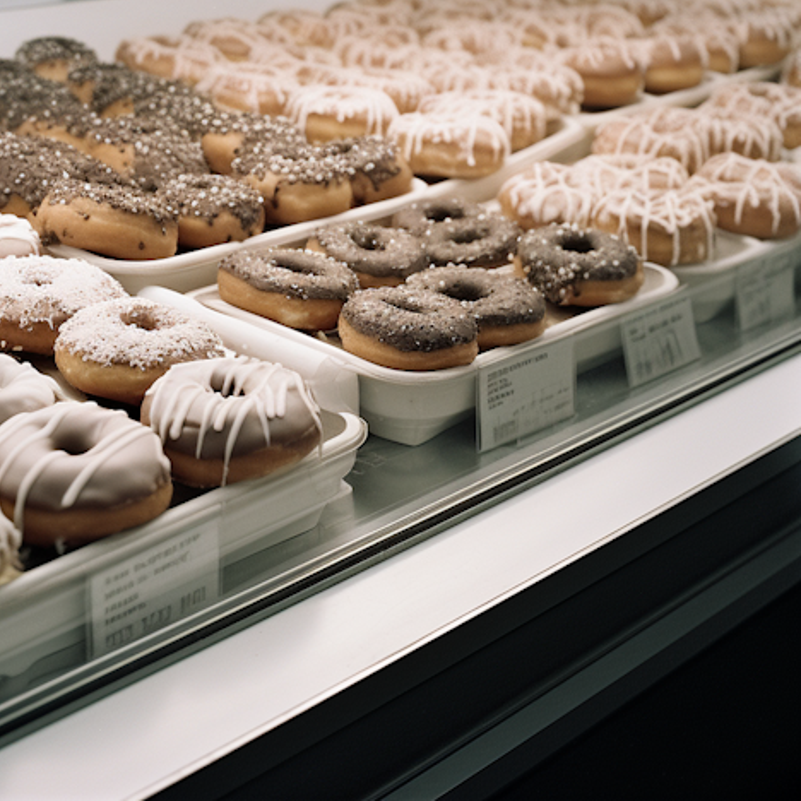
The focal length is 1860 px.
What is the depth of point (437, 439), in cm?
91.5
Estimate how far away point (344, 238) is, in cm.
103.6
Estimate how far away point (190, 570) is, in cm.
77.7
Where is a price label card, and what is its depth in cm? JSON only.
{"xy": [154, 587], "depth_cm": 76.4}
